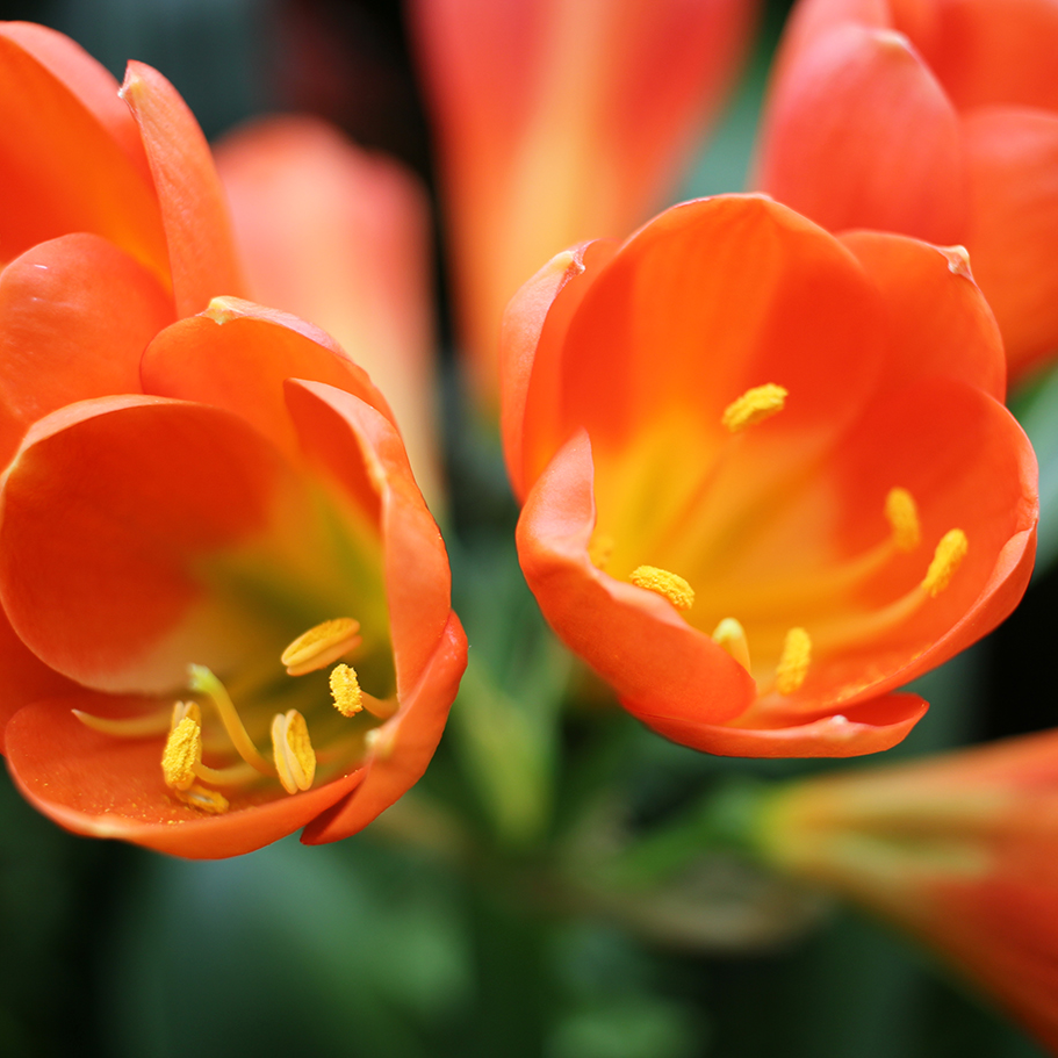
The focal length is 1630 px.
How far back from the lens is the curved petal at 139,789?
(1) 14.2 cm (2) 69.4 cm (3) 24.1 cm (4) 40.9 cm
(1)
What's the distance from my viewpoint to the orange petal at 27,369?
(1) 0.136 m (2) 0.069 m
(1)
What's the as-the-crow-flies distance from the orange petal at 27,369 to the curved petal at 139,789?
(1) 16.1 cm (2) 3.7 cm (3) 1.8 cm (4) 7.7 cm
(2)
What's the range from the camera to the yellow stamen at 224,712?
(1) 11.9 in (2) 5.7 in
(2)
